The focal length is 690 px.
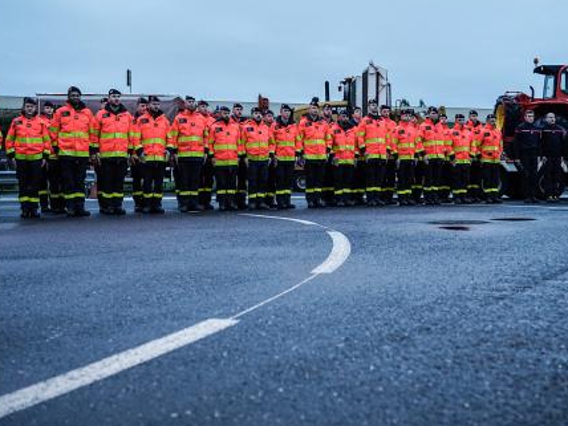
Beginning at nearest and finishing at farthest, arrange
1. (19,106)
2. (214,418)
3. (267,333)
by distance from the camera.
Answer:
(214,418) < (267,333) < (19,106)

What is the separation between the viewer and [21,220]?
11.0 meters

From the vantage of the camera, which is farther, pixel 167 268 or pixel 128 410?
pixel 167 268

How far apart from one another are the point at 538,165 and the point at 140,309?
1439 centimetres

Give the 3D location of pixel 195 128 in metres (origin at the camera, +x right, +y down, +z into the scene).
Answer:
(-1.68, -1.62, 13.12)

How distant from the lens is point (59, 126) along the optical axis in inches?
482

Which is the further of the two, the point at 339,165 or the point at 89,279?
the point at 339,165

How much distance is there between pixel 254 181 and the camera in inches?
550

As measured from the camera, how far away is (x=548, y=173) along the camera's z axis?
16.0 metres

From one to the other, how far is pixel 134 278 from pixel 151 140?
323 inches

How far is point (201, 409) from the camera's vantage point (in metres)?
2.40

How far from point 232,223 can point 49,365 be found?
7.05 m

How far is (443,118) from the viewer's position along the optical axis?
52.6 ft

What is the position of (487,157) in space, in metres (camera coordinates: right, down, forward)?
(4.74, -1.30, 15.87)

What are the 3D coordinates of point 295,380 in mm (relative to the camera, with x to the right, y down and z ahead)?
(45, 639, 2689)

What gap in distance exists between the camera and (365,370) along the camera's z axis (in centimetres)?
278

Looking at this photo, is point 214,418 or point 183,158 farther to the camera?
point 183,158

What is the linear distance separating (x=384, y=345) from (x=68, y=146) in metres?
10.1

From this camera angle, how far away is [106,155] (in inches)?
497

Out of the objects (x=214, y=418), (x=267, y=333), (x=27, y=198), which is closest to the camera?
(x=214, y=418)

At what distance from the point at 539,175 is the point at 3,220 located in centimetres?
1216

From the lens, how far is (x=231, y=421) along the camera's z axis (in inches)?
90.6

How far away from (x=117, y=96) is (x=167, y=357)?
34.4 ft
